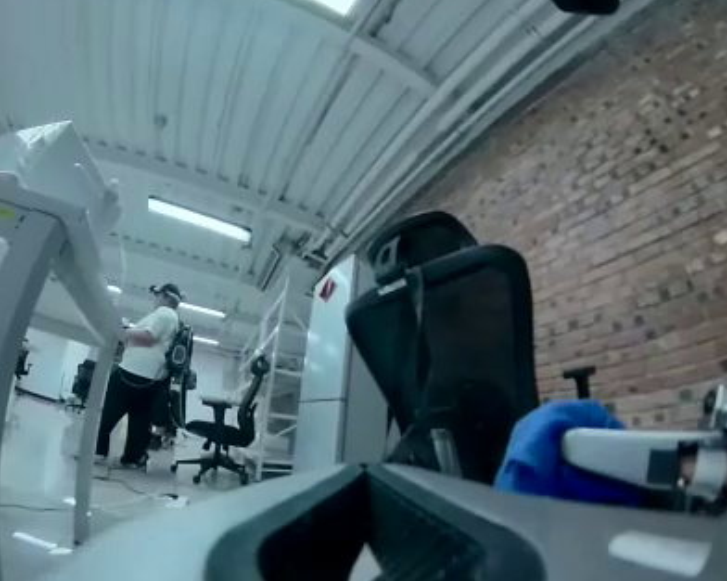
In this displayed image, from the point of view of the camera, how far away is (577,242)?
1059 millimetres

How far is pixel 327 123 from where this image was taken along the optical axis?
2245 millimetres

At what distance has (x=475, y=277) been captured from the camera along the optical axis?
52.6 centimetres

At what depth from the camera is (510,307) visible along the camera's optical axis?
0.496 metres

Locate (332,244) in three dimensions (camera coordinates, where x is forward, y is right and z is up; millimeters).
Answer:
(3115, -338, 523)

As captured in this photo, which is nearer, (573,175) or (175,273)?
(573,175)

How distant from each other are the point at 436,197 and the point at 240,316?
145.73 inches

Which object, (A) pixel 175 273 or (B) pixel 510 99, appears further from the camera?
(A) pixel 175 273

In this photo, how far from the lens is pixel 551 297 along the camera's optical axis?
109.8cm

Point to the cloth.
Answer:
[553, 435]

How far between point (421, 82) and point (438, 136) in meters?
0.393

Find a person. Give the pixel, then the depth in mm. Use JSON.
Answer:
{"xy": [141, 383], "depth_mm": 1595}

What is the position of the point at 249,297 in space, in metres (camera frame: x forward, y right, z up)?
(4.467, -1.905, -0.096)

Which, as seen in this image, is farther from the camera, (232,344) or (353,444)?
(232,344)

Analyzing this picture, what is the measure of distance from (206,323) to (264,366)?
2.695 meters

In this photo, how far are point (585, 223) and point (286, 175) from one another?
2.541 meters

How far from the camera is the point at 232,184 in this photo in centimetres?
280.5

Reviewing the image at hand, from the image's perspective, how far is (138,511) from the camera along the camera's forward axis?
79.5 cm

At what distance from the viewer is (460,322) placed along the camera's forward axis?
55.1 centimetres
